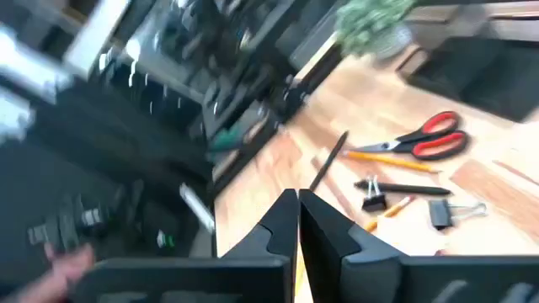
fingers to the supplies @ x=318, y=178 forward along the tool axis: 14.6 inches
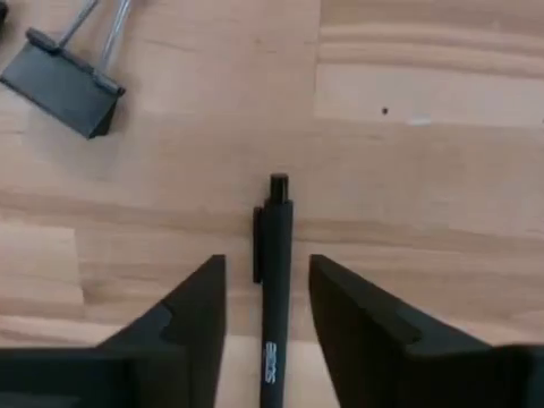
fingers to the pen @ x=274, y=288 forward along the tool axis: 0.8 inches
